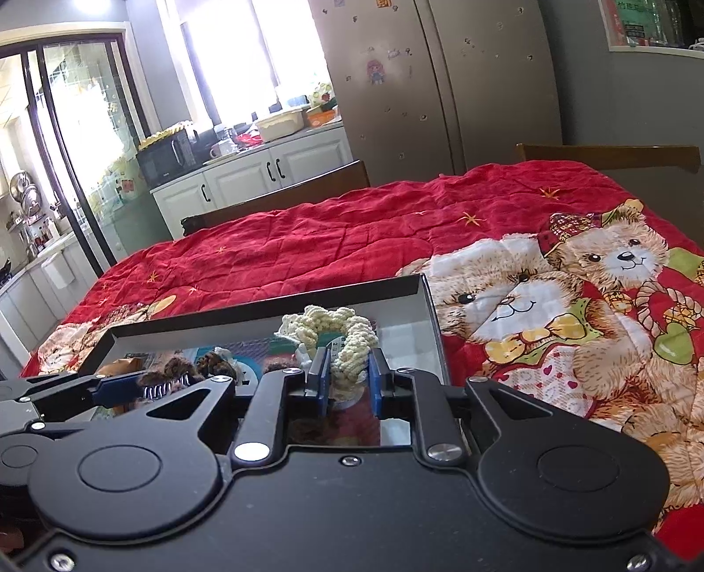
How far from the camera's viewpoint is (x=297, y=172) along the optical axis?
167.7 cm

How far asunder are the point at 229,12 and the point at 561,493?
250.5 cm

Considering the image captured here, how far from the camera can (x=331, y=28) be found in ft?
3.205

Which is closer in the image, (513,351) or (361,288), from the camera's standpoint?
(513,351)

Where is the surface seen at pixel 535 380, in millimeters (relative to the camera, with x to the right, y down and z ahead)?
(107, 60, 161)

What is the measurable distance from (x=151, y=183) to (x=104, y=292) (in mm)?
1716

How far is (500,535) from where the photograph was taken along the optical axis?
0.033m

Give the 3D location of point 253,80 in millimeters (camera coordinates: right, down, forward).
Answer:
(-640, -1304, 1835)

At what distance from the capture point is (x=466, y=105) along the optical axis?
42.83 inches

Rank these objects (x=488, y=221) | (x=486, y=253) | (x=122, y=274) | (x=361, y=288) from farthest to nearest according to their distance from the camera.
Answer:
(x=122, y=274) → (x=488, y=221) → (x=486, y=253) → (x=361, y=288)

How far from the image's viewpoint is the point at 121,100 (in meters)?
1.642

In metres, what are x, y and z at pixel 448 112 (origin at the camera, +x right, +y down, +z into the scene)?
(0.381, -0.635, 1.114)

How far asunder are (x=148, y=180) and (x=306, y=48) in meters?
1.336

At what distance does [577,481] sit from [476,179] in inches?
17.98

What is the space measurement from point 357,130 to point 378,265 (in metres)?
1.050

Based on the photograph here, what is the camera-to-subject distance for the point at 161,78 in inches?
68.70

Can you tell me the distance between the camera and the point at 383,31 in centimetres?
96.8

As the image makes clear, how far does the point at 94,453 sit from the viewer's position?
4.2 centimetres

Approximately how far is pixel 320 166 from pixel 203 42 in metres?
1.364

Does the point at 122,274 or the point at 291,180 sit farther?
the point at 291,180

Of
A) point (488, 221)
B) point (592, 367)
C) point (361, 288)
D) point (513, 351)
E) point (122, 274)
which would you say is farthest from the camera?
point (122, 274)

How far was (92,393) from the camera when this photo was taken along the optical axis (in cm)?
14.4

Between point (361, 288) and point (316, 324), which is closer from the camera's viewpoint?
point (316, 324)
